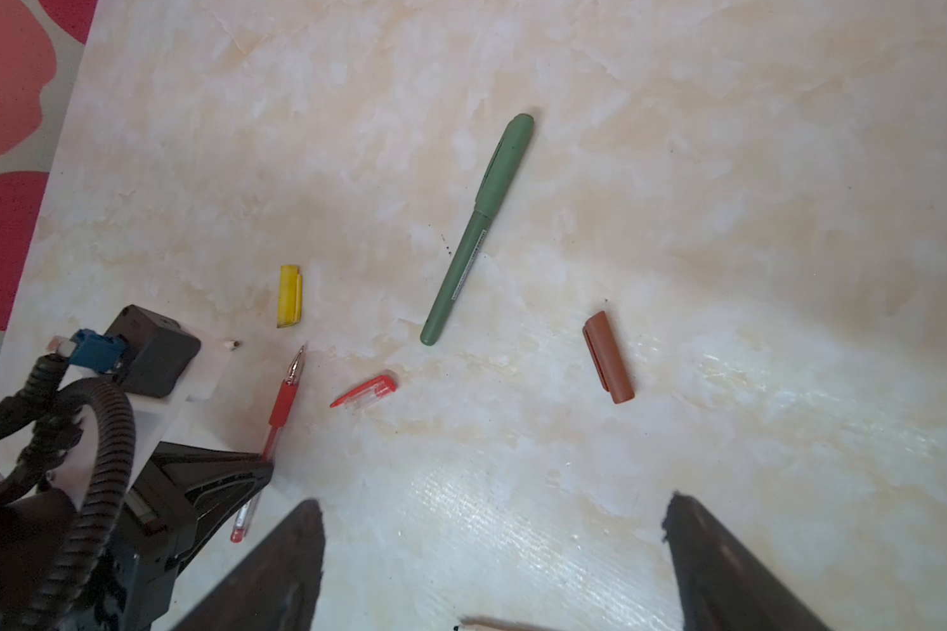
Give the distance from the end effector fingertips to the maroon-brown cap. 13.5 cm
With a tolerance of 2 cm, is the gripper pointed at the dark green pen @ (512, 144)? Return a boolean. False
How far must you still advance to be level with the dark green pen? 19.1 cm
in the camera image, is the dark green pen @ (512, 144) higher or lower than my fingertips Higher
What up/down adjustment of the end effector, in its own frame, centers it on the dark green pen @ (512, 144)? Up 4.5 cm
